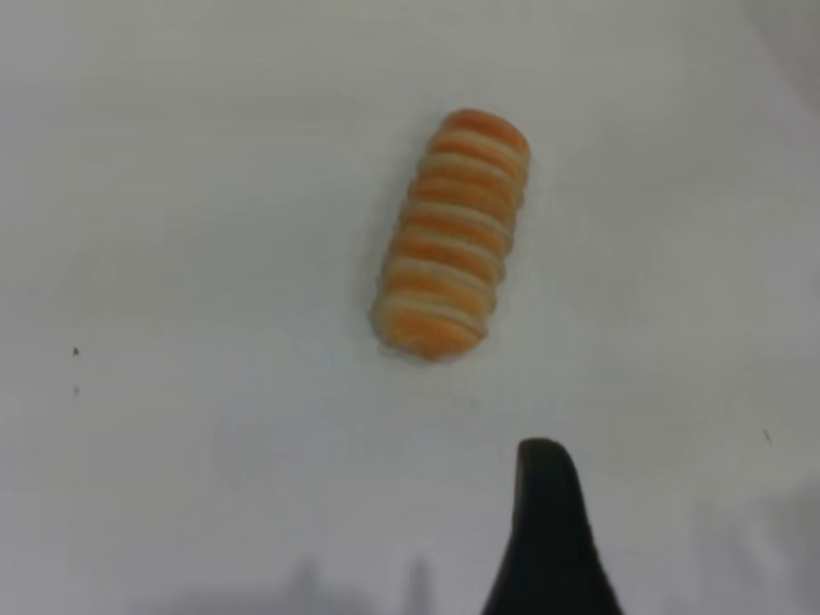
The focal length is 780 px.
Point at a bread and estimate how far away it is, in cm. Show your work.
Location: (451, 244)
Edge pixels: (399, 218), (507, 251)
Size in the image = √((507 − 399)² + (251 − 218)²) = 113 px
Physical size ≈ 6.1 cm
Depth = focal length × physical size ÷ size in the image = 780 × 6.1 ÷ 113 = 42.1 cm
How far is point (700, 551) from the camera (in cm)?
41.5
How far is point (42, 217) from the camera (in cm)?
42.6
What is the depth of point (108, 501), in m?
0.382
